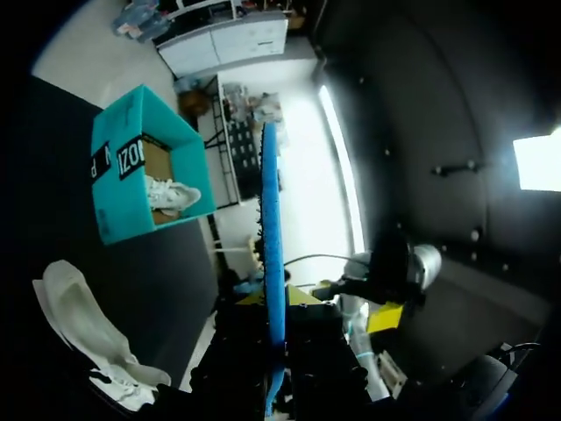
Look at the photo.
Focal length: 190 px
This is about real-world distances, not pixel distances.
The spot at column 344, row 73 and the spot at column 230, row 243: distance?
3.90 meters
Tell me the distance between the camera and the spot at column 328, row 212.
3.29 meters
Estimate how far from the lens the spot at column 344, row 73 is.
2.64 meters
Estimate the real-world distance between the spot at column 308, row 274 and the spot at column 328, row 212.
1.20 meters
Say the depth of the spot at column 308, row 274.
3.33 meters
